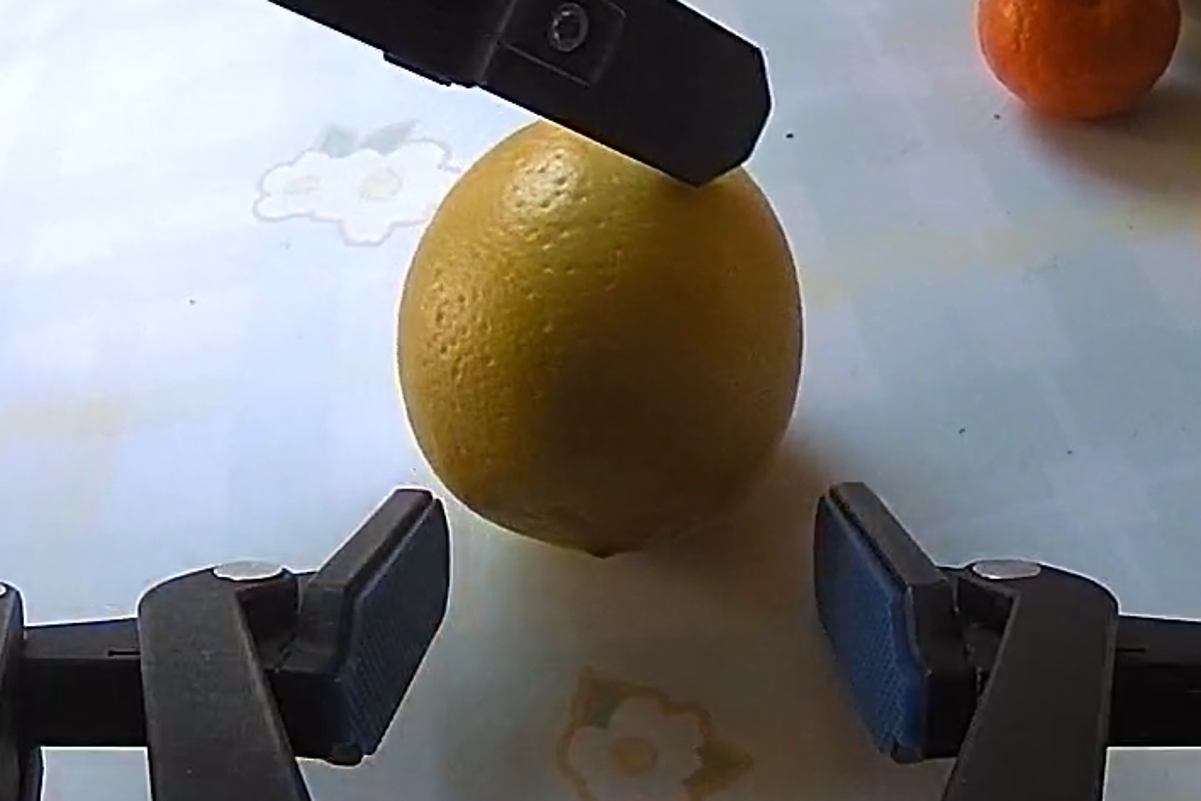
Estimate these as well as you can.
Which of the yellow fruit at (597, 328) and the orange at (1078, 5) is the camera farther from?
Answer: the orange
How much is the width of the yellow fruit at (597, 328), in cm? Don't use digits.
Answer: five centimetres
